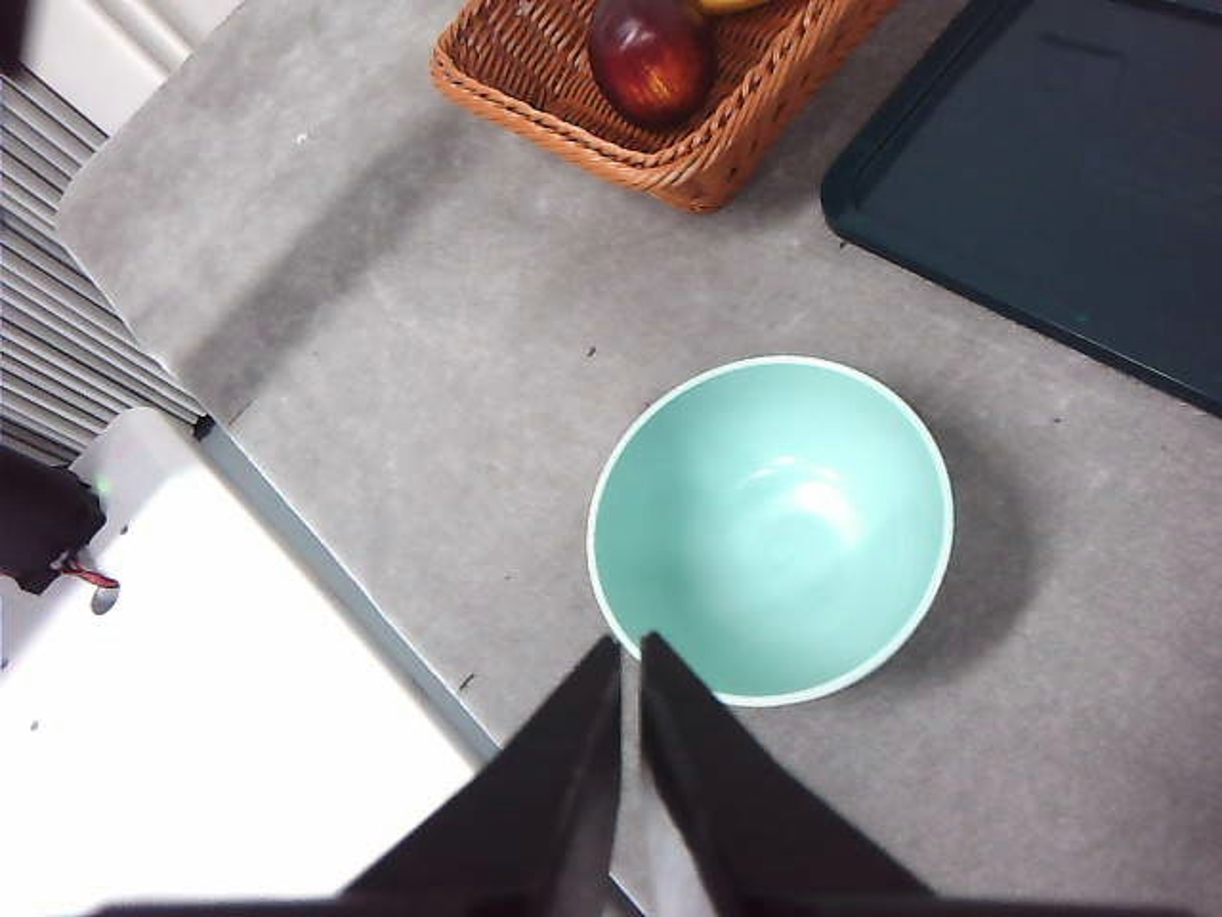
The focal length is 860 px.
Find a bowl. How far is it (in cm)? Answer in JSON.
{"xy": [772, 526], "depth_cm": 33.5}
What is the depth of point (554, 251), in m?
0.437
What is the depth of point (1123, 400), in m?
0.306
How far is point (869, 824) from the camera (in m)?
0.282
